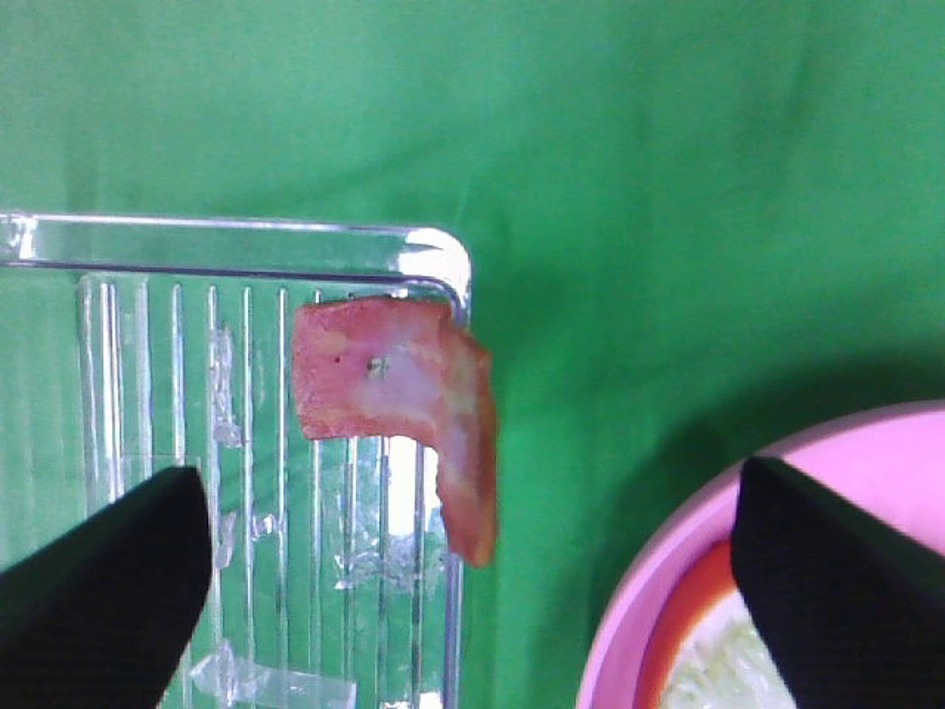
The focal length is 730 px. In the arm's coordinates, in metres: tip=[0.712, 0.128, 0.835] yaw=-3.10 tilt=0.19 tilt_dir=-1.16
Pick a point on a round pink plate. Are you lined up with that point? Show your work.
Round pink plate: pixel (880, 457)
Where the gripper would land: (473, 471)
Gap right in the image ~ 0.107 m
Gap up in the image ~ -0.017 m
Image right, in the arm's axes = (cos(yaw), sin(yaw)) = (cos(-3.10), sin(-3.10)) = (-0.999, -0.042)
Image up, in the arm's axes = (-sin(yaw), cos(yaw)) = (0.042, -0.999)
Move = gap right * image right + gap up * image up = 0.107 * (-0.999, -0.042) + (-0.017) * (0.042, -0.999) = (-0.108, 0.012) m
Goal = tip + move = (0.712, 0.128) + (-0.108, 0.012) = (0.604, 0.140) m
Distance to move = sqrt((-0.108)**2 + 0.012**2) = 0.109 m
Lined up (within 0.02 m)? 0.109 >= 0.02, so no
